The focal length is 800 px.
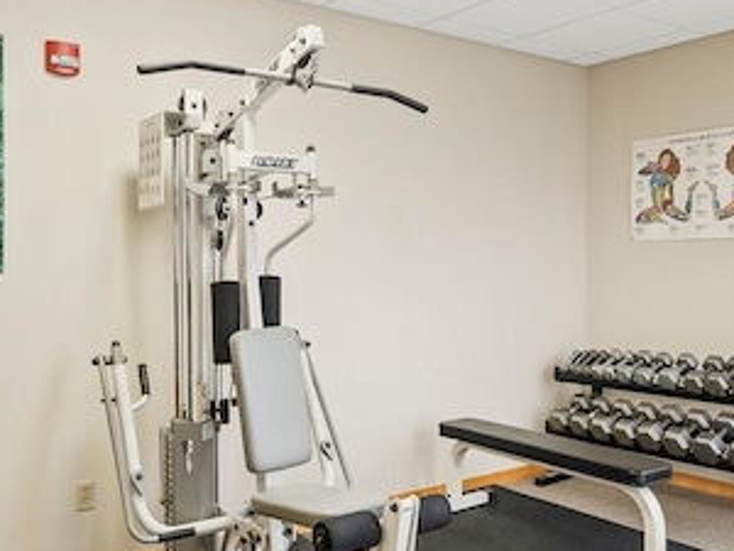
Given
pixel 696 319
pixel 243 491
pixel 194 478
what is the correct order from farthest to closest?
pixel 696 319
pixel 243 491
pixel 194 478

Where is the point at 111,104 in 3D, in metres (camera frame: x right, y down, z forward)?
(-1.01, -0.67, 3.21)

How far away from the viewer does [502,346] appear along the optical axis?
14.9 ft

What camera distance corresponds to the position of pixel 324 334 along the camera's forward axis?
3787 mm

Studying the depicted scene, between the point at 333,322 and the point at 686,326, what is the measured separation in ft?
6.65

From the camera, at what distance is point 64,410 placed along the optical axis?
3062 millimetres

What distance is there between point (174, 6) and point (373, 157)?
1154 mm

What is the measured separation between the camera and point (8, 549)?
294 centimetres

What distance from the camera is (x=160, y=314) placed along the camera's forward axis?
3287 mm

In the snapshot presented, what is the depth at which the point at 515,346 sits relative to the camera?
460 centimetres

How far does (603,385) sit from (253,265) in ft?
7.90

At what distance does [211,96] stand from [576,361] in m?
2.53

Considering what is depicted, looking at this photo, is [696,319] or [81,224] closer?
[81,224]

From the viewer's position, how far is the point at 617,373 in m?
4.32

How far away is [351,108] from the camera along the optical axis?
12.8 feet

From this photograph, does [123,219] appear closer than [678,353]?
Yes

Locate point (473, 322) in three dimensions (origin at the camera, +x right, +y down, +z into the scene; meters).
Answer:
(0.58, 0.26, 4.40)

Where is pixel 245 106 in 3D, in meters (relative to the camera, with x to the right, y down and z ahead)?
(-0.41, -0.56, 2.74)

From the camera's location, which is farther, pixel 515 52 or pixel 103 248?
pixel 515 52

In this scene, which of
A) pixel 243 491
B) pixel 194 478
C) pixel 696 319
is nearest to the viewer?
pixel 194 478

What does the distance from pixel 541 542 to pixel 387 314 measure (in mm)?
1303

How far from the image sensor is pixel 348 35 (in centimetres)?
391

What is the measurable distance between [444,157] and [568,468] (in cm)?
177
